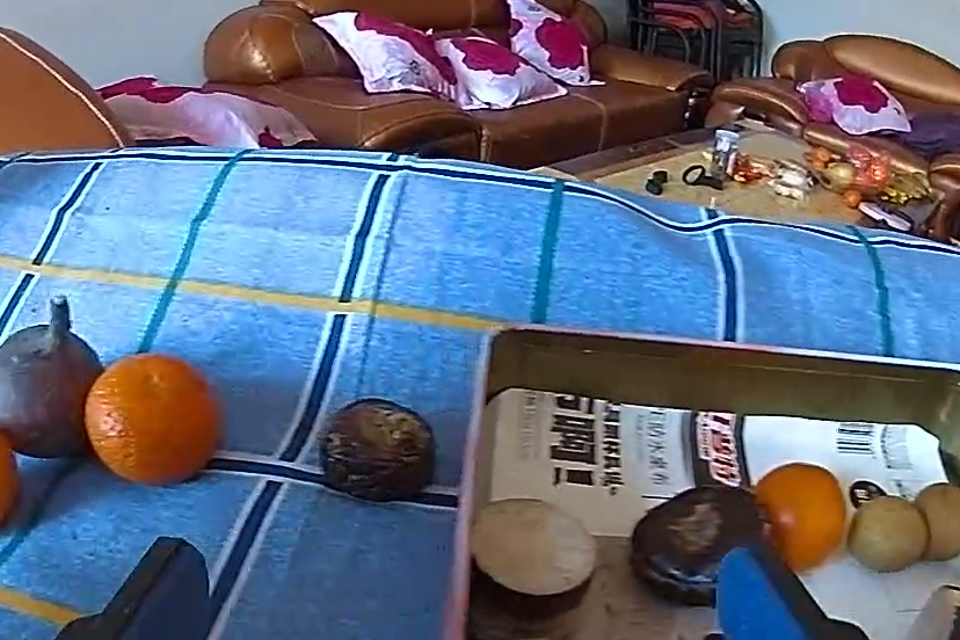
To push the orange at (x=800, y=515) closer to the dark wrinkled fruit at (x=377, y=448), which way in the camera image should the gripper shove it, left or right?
Left.
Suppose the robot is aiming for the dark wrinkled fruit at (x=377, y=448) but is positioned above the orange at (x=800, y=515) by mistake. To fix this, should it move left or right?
Left.
